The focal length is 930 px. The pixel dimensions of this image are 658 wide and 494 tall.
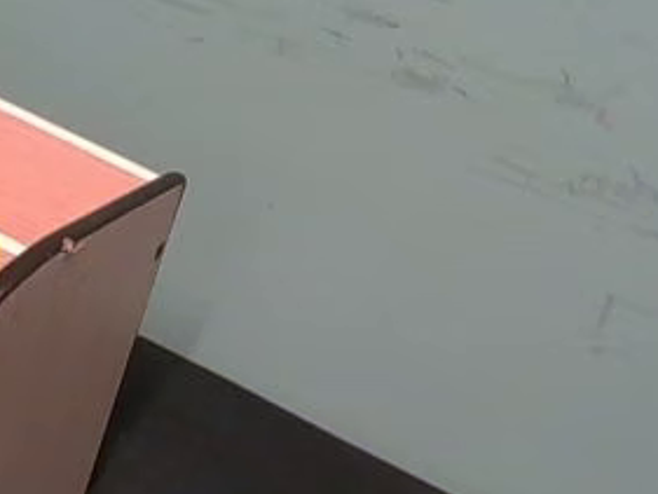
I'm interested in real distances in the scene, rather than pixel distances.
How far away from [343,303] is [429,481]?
9.8 centimetres

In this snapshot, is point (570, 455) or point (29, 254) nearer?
point (29, 254)

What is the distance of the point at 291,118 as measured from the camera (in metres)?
0.407

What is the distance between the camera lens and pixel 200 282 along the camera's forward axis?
0.445m

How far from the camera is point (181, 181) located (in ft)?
0.890

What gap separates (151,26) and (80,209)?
0.157 m

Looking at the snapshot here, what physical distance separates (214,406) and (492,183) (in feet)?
0.520

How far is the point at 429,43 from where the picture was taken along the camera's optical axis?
38.0 centimetres

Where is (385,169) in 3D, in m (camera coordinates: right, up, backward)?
(0.024, 0.033, -0.402)

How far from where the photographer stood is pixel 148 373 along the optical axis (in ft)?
1.380

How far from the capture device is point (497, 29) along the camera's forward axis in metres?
0.371

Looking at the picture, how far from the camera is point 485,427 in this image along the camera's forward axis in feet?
1.395

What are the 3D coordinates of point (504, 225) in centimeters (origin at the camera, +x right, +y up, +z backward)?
(7.4, 0.9, -39.4)

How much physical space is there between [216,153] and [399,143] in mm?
85

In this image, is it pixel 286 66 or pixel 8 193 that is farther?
pixel 286 66

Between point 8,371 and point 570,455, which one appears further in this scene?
point 570,455

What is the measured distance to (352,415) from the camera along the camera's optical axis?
0.443 meters

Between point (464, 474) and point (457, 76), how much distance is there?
0.187 metres

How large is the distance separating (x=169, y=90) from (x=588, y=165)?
0.186 m

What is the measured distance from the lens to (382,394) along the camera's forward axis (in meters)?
0.435

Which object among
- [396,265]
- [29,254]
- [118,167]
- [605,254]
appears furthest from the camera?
[396,265]

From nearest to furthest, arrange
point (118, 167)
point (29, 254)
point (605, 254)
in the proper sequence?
point (29, 254) → point (118, 167) → point (605, 254)

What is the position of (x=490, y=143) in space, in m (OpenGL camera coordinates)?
(0.066, 0.042, -0.385)
